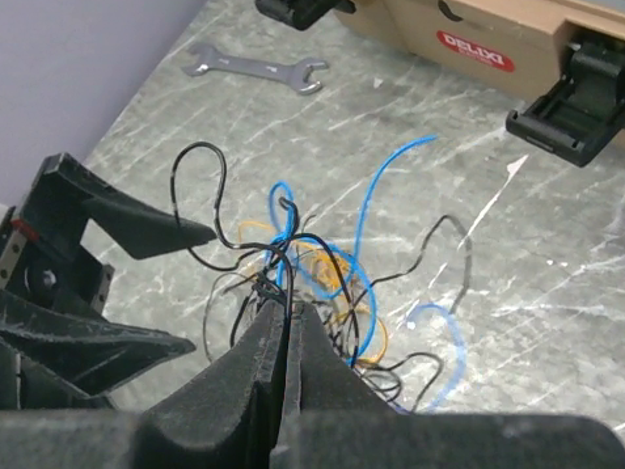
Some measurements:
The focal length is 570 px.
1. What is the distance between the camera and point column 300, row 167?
about 59.7 centimeters
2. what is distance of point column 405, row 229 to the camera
about 51.5 centimeters
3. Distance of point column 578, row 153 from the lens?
about 31.4 centimeters
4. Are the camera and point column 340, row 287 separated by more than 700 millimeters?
no
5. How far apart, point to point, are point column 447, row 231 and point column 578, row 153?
about 18.9 centimeters
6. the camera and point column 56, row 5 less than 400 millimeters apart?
no
